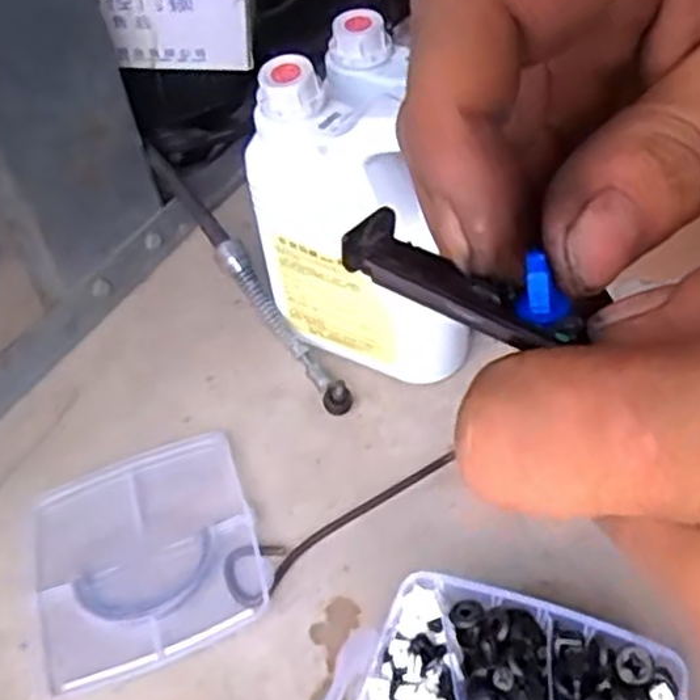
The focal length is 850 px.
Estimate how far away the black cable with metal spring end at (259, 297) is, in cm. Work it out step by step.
Endpoints: (145, 142), (347, 414)
Physical span ≈ 27.8 cm
Apparent span = sqrt((347 - 145)^2 + (414 - 142)^2) = 339 px
Distance from the camera = focal length * physical span / apparent span = 850 * 27.8 / 339 = 69.7 cm
